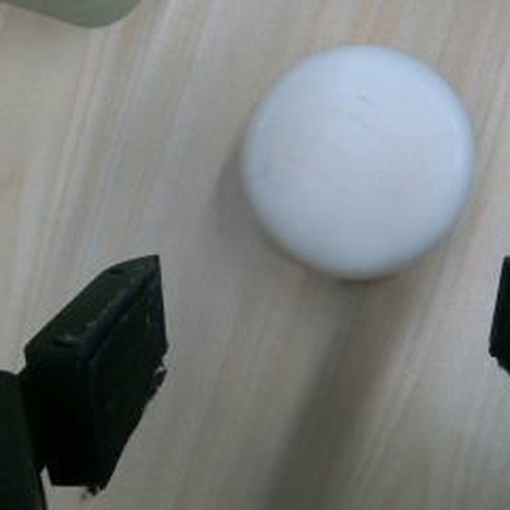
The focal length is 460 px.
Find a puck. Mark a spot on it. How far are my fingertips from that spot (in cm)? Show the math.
Where the fingertips would meet: at (328, 285), depth ≈ 11.4 cm
Puck: at (358, 160), depth ≈ 12.1 cm
Ahead = object depth - fingertip depth = 12.1 - 11.4 = 0.7 cm
Right of the fingertips ≈ 0.8 cm
Down from the fingertips ≈ -3.2 cm
Total distance = √(ahead² + right² + down²) = √(0.7² + 0.8² + (-3.2)²) = 3.4 cm
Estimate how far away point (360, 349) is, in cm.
15.7
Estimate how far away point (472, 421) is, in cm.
15.3
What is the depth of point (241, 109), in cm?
16.2
